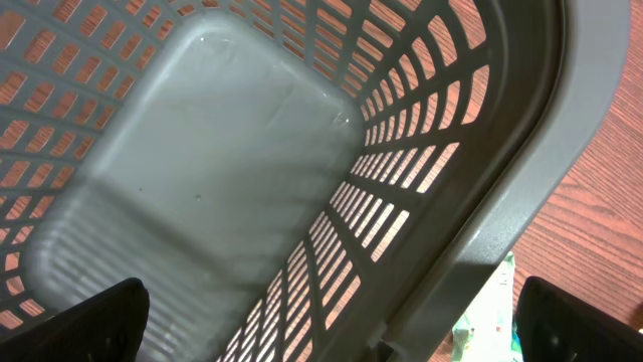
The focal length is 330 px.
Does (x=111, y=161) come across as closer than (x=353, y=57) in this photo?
No

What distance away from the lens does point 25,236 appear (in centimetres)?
32.8

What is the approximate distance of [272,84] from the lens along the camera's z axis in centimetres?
34.5

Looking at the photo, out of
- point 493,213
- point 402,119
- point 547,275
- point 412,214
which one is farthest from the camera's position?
point 547,275

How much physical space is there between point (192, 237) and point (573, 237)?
43.6 cm

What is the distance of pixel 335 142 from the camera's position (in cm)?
34.6

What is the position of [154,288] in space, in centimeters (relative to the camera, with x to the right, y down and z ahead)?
(-18.1, 11.4, 34.8)

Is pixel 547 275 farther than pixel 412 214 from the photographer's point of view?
Yes

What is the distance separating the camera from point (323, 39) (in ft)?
0.87

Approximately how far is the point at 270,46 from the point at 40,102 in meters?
0.20

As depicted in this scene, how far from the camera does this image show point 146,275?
347 millimetres

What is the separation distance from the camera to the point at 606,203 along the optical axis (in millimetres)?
381

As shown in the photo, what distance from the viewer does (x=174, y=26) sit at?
0.33 meters

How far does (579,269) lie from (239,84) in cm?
44.5

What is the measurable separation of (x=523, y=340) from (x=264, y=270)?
0.29m

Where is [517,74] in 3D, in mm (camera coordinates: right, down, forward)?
(67, -37, 112)

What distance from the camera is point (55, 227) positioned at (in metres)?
0.34
